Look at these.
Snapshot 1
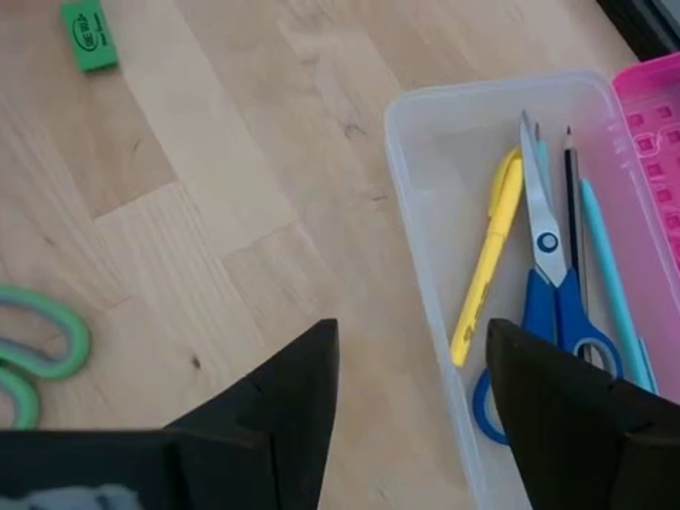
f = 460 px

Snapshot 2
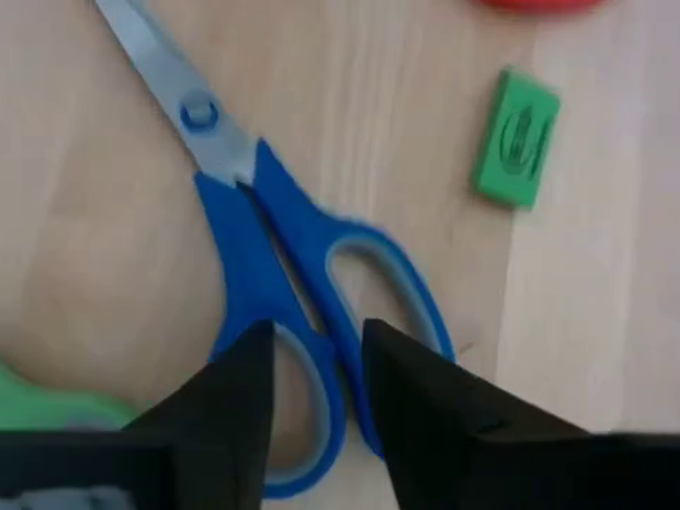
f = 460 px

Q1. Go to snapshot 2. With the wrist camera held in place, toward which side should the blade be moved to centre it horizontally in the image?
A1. Right

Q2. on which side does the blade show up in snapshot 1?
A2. Right

